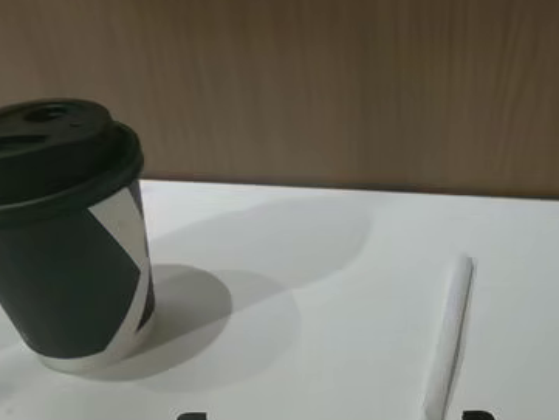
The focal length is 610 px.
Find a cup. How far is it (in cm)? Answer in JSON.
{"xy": [51, 239], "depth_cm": 23.8}
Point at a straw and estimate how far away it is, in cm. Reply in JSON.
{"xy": [446, 335], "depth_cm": 29.5}
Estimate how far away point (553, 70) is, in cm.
34.0
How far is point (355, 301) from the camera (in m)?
0.321
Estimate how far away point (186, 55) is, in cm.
39.7
